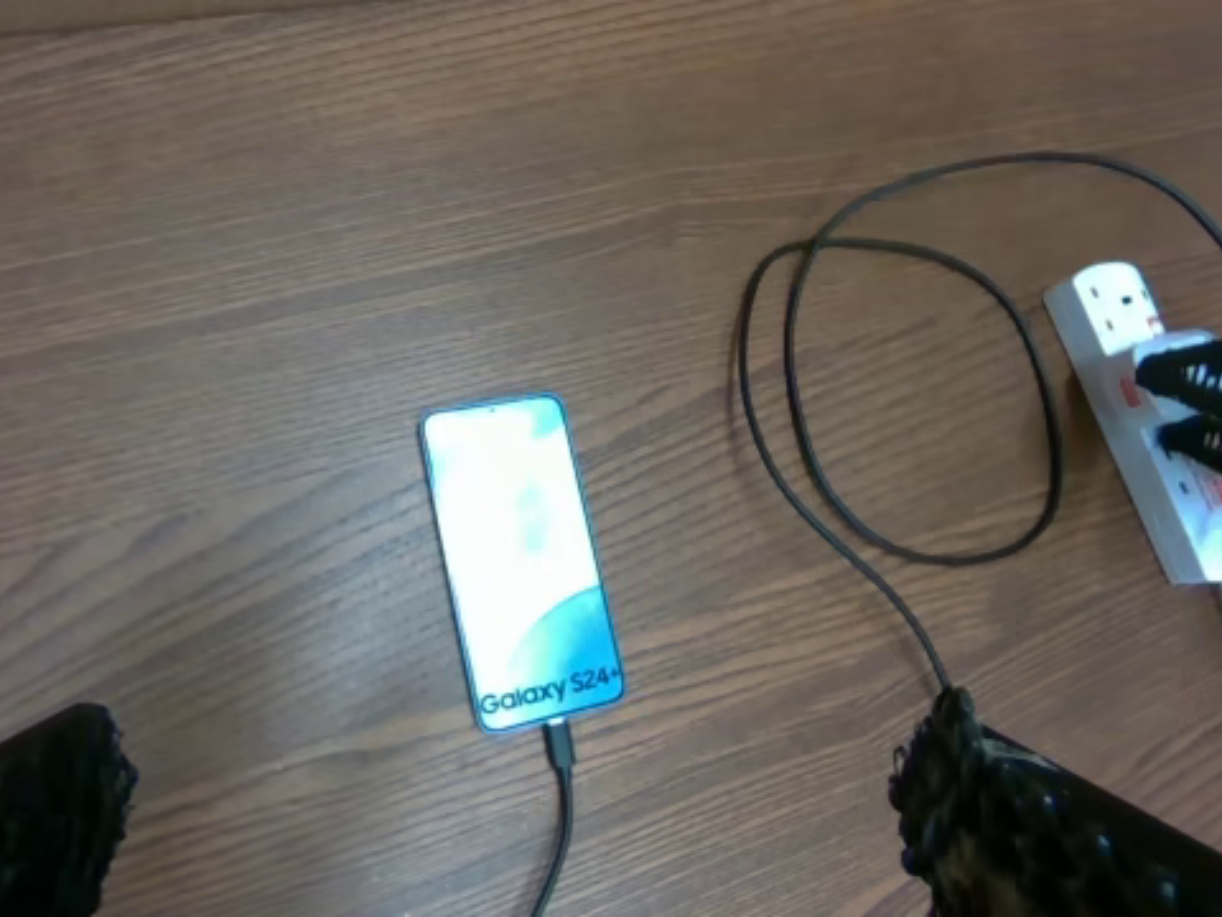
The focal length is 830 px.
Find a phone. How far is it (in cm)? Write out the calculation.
Position in the image: (502, 462)
Edge pixels: (487, 402), (554, 716)
Apparent size = √((554 - 487)² + (716 - 402)²) = 321 px
Real size ≈ 15.7 cm
Depth = focal length · real size / apparent size = 830 · 15.7 / 321 = 40.6 cm
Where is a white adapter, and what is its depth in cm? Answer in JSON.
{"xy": [1197, 518], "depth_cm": 49.9}
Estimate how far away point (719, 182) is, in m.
0.49
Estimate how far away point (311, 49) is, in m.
0.45
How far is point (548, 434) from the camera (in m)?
0.42
